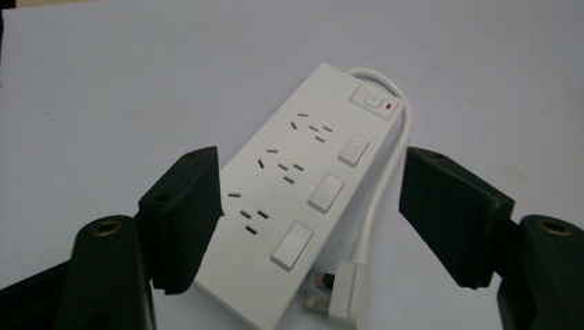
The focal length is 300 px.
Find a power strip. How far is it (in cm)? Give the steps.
Position in the image: (292, 175)
Endpoints: (233, 159), (337, 220)
Apparent size = sqrt((337 - 233)**2 + (220 - 159)**2) = 121 px
True size ~ 8.4 cm
Depth = focal length * true size / apparent size = 300 * 8.4 / 121 = 20.8 cm
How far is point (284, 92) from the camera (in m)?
0.285
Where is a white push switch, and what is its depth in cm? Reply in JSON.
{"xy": [349, 156], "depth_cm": 22.1}
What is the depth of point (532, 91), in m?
0.322
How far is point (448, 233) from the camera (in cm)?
8.3
